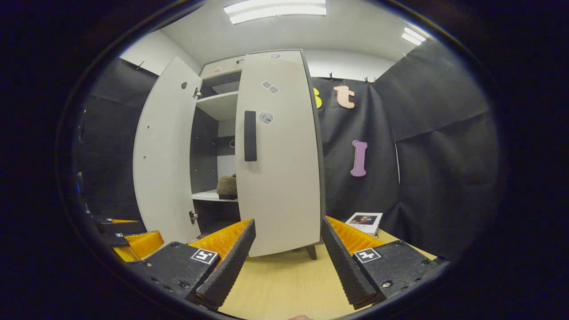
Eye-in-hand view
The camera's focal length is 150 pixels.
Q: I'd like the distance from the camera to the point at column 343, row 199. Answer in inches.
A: The camera is 36 in from the point at column 343, row 199.
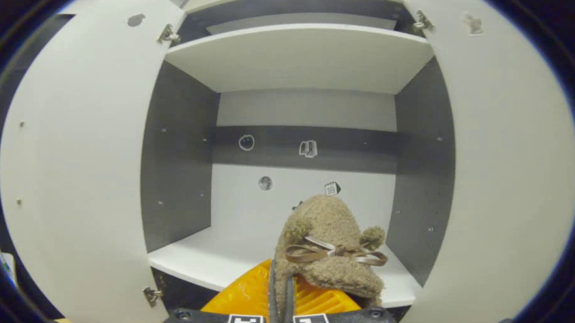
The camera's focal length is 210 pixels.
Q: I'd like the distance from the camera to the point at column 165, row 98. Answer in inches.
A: The camera is 13 in from the point at column 165, row 98.
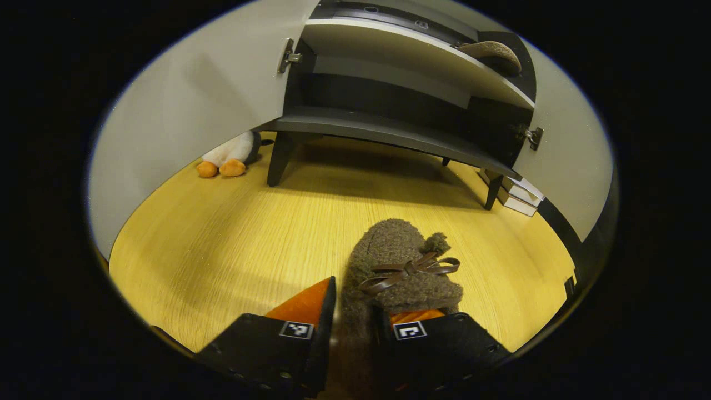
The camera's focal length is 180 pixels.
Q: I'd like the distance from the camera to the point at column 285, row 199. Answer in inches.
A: The camera is 10 in from the point at column 285, row 199.
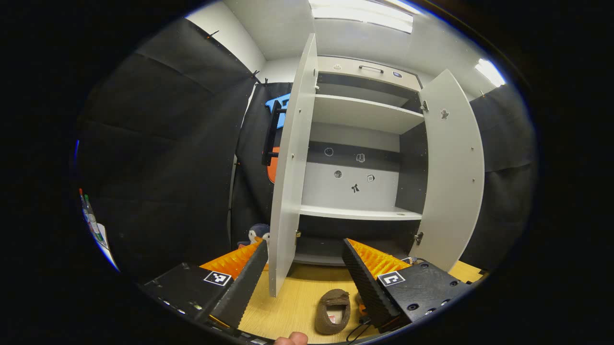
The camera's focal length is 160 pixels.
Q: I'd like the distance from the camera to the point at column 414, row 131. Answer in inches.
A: The camera is 21 in from the point at column 414, row 131.
